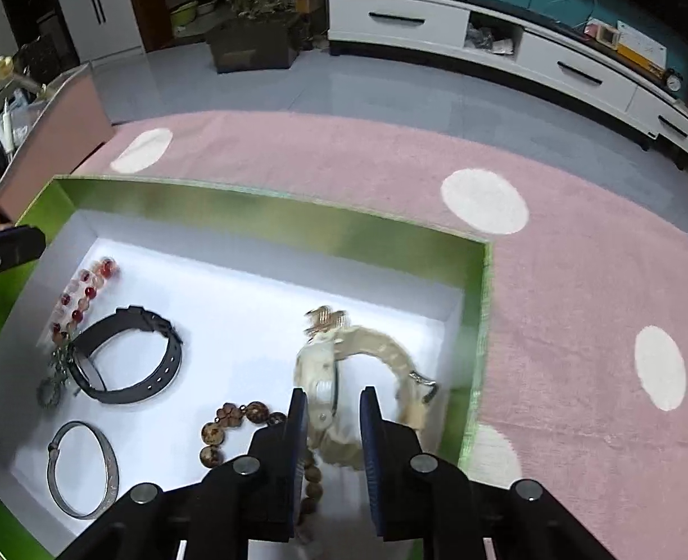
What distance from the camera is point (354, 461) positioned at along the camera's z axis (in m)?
0.148

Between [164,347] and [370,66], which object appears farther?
[370,66]

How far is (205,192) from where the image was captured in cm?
15.4

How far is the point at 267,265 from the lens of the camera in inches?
7.52

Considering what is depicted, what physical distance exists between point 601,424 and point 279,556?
19.7cm

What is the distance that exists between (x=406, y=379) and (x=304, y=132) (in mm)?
227

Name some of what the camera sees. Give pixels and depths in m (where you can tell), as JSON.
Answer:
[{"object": "brown bead bracelet", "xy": [229, 424]}, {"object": "cream watch", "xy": [342, 362], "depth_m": 0.177}, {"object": "black watch", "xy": [128, 362], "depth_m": 0.176}, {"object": "silver bangle", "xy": [83, 469]}, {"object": "white floor", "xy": [240, 294], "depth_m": 0.200}]

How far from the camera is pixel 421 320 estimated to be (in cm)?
18.9

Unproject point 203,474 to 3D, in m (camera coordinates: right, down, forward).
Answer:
(-0.071, 0.097, 0.144)

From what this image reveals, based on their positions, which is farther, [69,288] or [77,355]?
[69,288]

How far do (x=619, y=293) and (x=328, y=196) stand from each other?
0.237m

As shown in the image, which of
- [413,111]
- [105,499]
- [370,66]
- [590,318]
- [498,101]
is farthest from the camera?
[370,66]

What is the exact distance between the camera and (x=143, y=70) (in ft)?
5.210

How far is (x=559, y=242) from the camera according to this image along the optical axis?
0.751 feet

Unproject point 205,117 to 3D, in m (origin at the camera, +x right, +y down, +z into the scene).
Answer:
(-0.141, -0.170, 0.310)

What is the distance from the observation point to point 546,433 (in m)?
0.155

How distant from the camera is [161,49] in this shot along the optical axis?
5.914 ft

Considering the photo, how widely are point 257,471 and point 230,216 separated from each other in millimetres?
127
